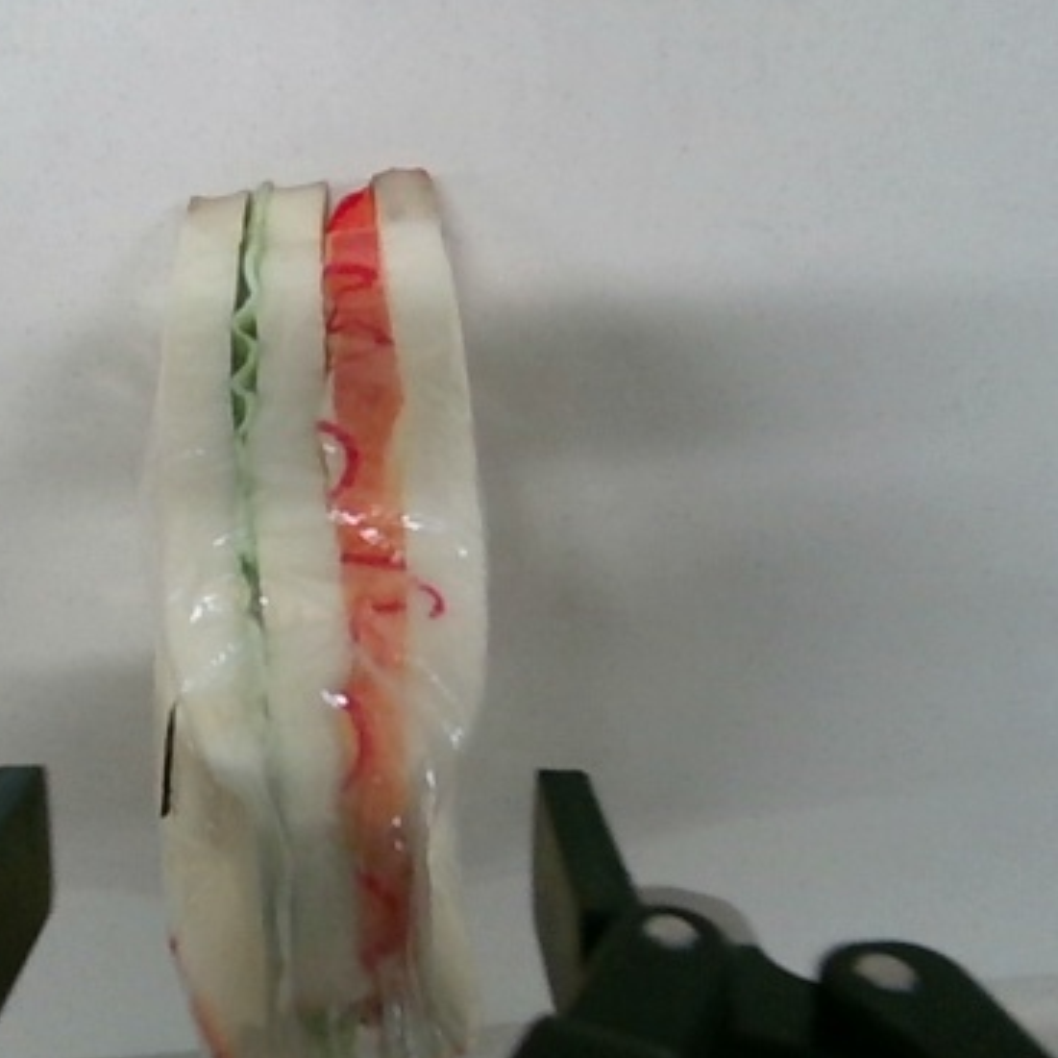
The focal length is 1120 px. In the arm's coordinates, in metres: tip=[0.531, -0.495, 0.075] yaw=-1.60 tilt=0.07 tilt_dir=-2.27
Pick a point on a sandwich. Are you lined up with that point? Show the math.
Sandwich: pixel (315, 638)
Going straight down, the gripper lands at: (296, 808)
Gap right in the image ≈ 0.003 m
Gap up in the image ≈ 0.026 m
Image right, in the arm's axes = (cos(yaw), sin(yaw)) = (cos(-1.60), sin(-1.60)) = (-0.029, -1.000)
Image up, in the arm's axes = (-sin(yaw), cos(yaw)) = (1.000, -0.029)
Move = gap right · image right + gap up · image up = 0.003 · (-0.029, -1.000) + 0.026 · (1.000, -0.029) = (0.026, -0.004) m
Goal = tip + move = (0.531, -0.495) + (0.026, -0.004) = (0.557, -0.499) m
Length of the move = √(0.026² + (-0.004)²) = 0.026 m
Lined up (within 0.02 m)? 0.026 ≥ 0.02, so no
